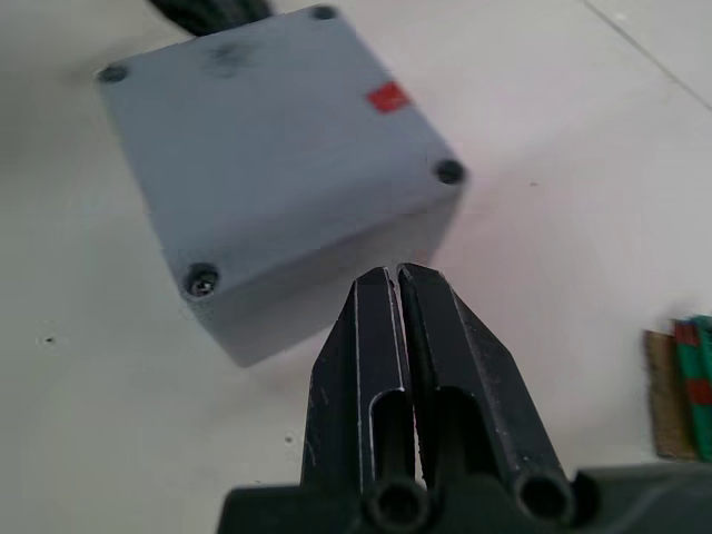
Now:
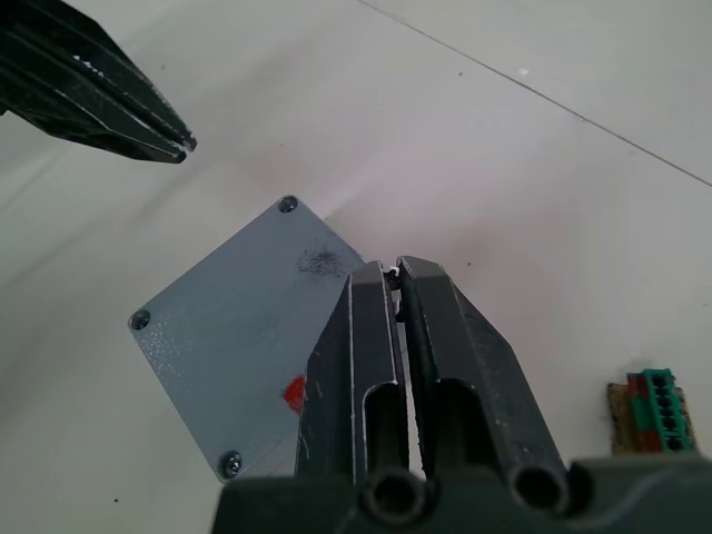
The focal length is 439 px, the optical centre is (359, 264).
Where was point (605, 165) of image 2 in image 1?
[689, 123]
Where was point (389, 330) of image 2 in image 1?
on the gripper
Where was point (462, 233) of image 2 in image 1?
[529, 145]
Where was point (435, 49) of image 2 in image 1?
out of view
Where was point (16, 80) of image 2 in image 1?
out of view
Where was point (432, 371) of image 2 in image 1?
on the gripper
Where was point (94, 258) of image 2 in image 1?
[69, 51]
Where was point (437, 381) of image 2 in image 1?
on the gripper
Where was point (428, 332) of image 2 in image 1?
on the gripper
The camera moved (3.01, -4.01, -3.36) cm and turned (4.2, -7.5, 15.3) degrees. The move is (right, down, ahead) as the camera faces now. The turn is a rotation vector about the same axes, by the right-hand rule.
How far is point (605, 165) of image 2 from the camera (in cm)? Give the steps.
Same point in image 1: (689, 123)
Lens distortion: small
With the camera's turn undone = (689, 123) rotated by (-4.2, 7.5, -15.3) degrees = (725, 49)
Shift in x = 725 - 605 = 120 px
Pixels from centre = 725 - 359 = 366 px
Depth = (focal length * move right - pixels from centre * move ahead) / shift = (439 * 3.01 - 366 * (-3.36)) / 120 = (1321.39 - (-1229.76)) / 120 = 2551.15 / 120 = 21.3 cm
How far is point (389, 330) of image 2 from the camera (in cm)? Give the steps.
Same point in image 1: it moves with the camera, so can't triangulate
Estimated depth ≈ 7.1 cm
